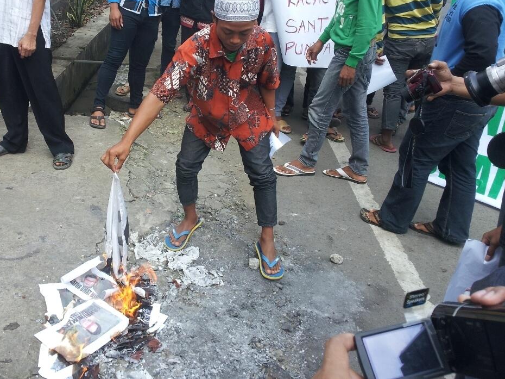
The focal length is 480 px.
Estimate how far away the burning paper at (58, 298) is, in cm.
256.6
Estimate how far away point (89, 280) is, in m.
2.69
